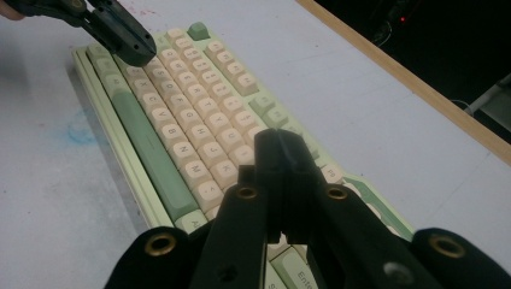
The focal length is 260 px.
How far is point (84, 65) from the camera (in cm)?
23.0
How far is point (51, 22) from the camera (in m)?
0.289
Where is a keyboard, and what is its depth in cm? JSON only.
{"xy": [184, 107], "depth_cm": 21.5}
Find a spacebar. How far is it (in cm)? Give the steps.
Pixel: (176, 198)
Endpoints: (141, 160), (163, 147)
Size in pixels = √((163 − 141)² + (160 − 147)²) = 26 px
True size ≈ 1.7 cm
Distance = focal length × true size ÷ size in pixels = 260 × 1.7 ÷ 26 = 17.0 cm
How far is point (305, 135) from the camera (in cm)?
21.3
